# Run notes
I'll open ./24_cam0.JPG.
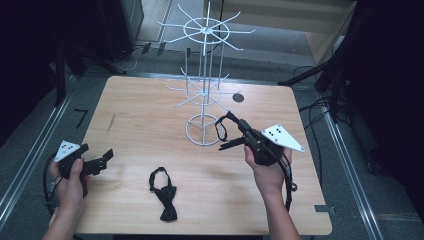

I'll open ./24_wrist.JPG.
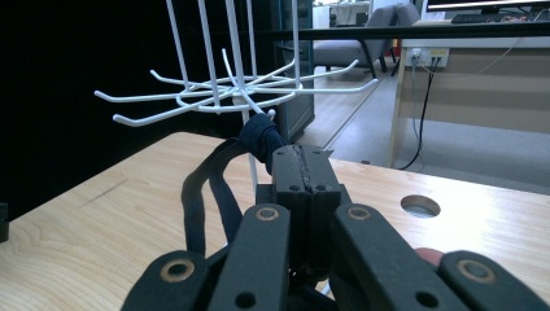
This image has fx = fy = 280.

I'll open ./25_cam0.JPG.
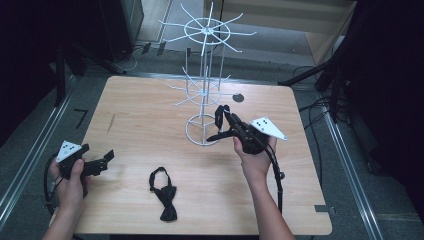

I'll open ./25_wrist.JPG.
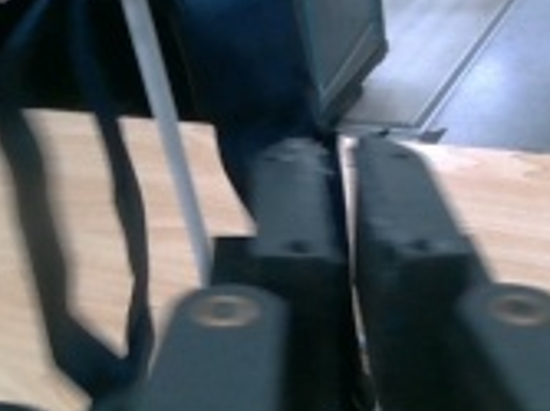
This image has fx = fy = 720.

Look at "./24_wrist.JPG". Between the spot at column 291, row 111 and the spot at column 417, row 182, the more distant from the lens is the spot at column 291, row 111.
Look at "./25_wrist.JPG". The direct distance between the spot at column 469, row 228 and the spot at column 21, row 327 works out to 0.24 metres.
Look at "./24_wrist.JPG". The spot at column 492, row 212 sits 0.36 metres from the camera.
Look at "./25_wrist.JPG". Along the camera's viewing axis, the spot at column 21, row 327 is 0.37 metres out.
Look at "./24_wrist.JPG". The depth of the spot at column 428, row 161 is 1.65 metres.
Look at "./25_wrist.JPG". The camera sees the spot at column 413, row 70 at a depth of 2.12 metres.
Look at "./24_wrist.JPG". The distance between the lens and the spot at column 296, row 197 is 0.08 metres.
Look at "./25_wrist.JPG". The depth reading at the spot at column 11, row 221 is 0.46 metres.
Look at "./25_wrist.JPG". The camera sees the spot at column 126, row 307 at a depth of 0.37 metres.
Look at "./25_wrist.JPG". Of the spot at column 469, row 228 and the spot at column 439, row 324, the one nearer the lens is the spot at column 439, row 324.
